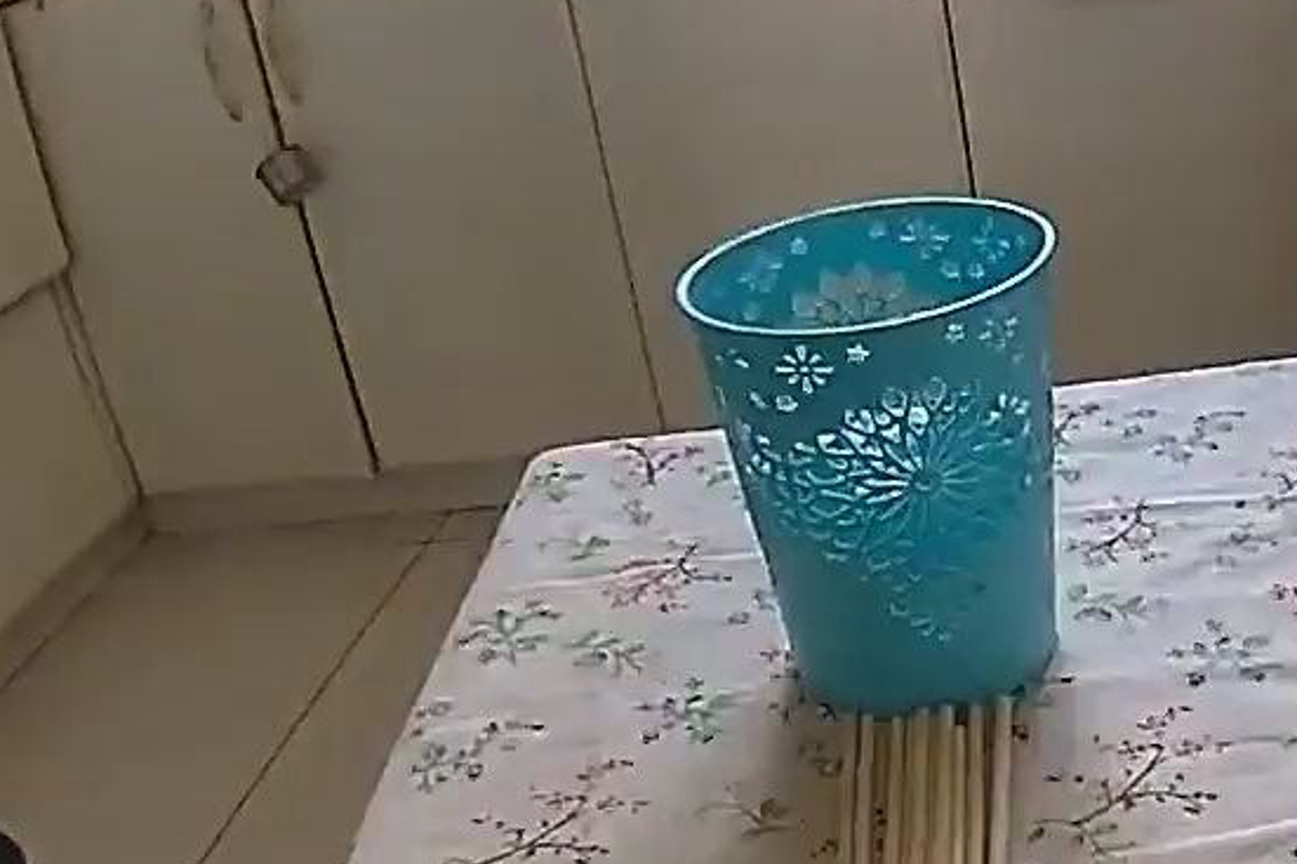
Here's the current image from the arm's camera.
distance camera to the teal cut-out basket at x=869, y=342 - 43.7 centimetres
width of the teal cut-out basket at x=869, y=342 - 10.7 centimetres
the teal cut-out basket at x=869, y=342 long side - 19.3 centimetres
